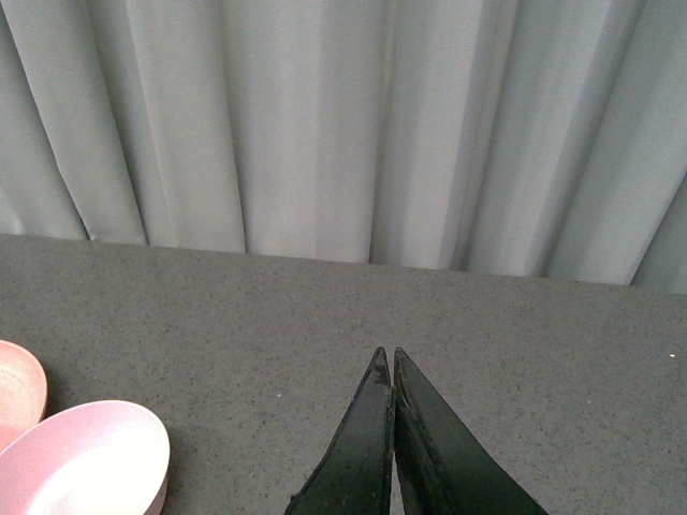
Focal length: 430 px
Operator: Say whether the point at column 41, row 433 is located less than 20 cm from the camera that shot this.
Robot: no
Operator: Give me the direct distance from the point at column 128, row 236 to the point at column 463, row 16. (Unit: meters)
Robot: around 0.50 m
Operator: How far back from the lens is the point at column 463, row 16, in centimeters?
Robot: around 42 cm
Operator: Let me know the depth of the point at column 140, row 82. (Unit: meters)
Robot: around 0.48 m
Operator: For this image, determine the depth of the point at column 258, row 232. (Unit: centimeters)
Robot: around 59 cm
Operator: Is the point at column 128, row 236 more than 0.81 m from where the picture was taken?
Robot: no
